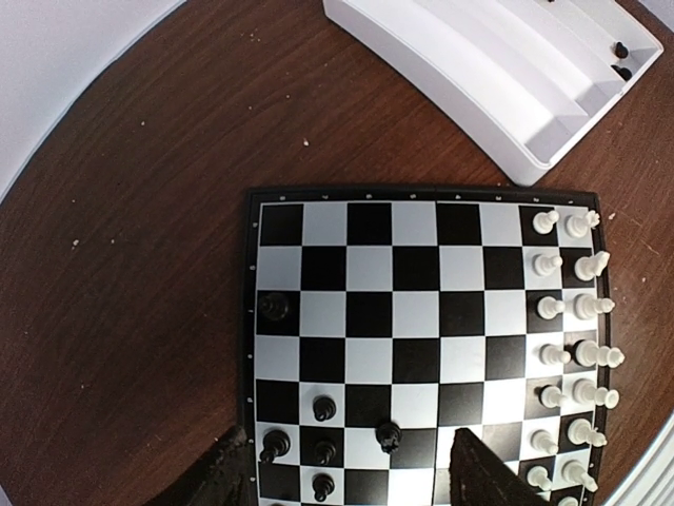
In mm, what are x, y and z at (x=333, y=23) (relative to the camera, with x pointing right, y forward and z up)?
(-13, 302, 241)

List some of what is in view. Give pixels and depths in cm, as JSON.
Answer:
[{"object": "brown table", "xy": [126, 211], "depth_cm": 28.6}]

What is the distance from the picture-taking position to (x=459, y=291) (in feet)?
0.770

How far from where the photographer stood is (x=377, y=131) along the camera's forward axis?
0.908ft

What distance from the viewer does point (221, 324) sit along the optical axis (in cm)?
26.1

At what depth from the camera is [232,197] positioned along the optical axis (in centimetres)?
27.7

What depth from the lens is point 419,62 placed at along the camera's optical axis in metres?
0.248

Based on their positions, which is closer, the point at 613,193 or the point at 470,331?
the point at 470,331

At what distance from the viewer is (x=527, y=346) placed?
224 mm

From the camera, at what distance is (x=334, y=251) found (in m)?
0.246

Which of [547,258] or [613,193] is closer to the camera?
[547,258]

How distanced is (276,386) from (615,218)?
0.311 metres

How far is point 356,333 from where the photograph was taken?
236 millimetres

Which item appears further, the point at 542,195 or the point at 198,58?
the point at 198,58

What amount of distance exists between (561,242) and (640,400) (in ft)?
0.543

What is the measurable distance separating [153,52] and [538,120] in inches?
16.32

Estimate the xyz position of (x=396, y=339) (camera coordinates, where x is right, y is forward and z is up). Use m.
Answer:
(0.034, 0.233, -0.051)

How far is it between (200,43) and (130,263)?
243 millimetres
